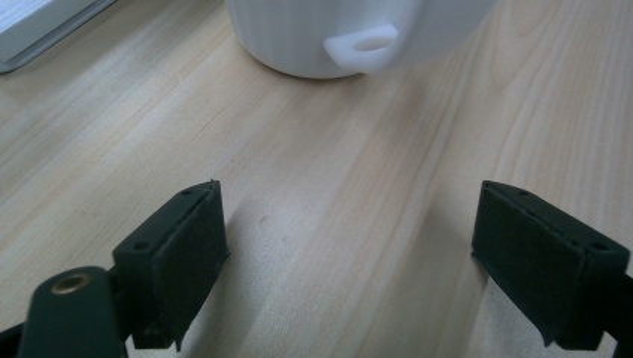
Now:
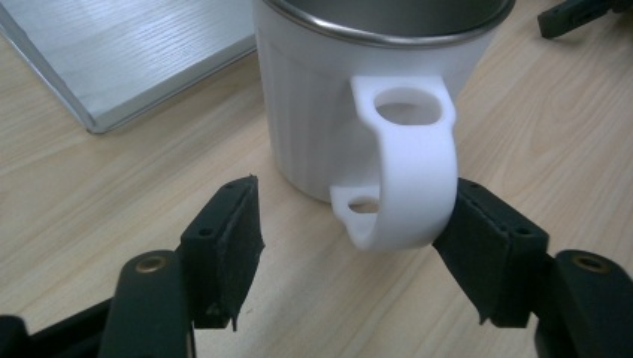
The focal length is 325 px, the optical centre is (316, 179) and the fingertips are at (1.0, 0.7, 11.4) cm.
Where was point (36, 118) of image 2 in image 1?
out of view
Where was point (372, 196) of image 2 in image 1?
[382, 35]
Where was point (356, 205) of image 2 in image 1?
[363, 45]
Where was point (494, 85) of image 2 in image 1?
out of view
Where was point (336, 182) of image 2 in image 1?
[333, 34]
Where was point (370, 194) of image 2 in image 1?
[380, 34]
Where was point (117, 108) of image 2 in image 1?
[10, 31]
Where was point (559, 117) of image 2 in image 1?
out of view
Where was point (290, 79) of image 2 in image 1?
out of view
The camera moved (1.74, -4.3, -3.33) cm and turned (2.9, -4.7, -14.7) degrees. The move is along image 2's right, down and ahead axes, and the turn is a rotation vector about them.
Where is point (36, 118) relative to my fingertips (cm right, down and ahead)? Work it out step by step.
Match in image 1: out of view, so can't triangulate
Depth ~ 18.8 cm
Right of the camera ~ -16.4 cm
Down from the camera ~ -3.6 cm
Offset = (right, down, depth) - fingertips = (-16.4, -3.6, 18.8) - (1.0, 0.7, 11.4) = (-17.4, -4.3, 7.4) cm
Would closing now pinch that exact spot? no
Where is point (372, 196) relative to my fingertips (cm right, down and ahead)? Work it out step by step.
Match in image 1: (382, 35)
Lens distortion: small
With the camera's turn undone = (382, 35) rotated by (-2.9, 4.7, 14.7) degrees = (441, 76)
Parallax in y = 76 - 196 = -120 px
Pixels from centre = 76 - 179 = -103 px
Depth = (focal length * move down - pixels from centre * move ahead) / parallax = (325 * (-4.3) - (-103) * (-3.33)) / (-120) = (-1397.5 - 342.99) / (-120) = -1740.49 / (-120) = 14.5 cm
Right of the camera = (x - centre x) * depth / focal length = (372 - 316) * 14.5 / 325 = 2.5 cm
Down from the camera = (y - centre y) * depth / focal length = (196 - 179) * 14.5 / 325 = 0.8 cm
Offset = (right, down, depth) - fingertips = (2.5, 0.8, 14.5) - (1.0, 0.7, 11.4) = (1.5, 0.1, 3.1) cm
Would closing now pinch that exact spot? no
